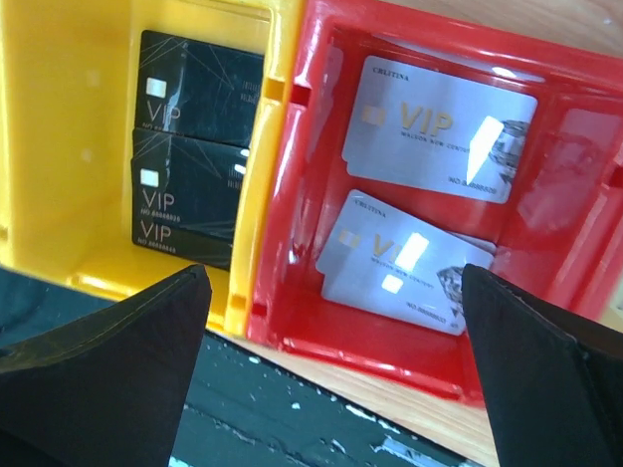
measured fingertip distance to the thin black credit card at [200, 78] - 13.8 cm
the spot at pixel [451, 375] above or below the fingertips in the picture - below
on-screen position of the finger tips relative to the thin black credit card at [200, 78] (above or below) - below
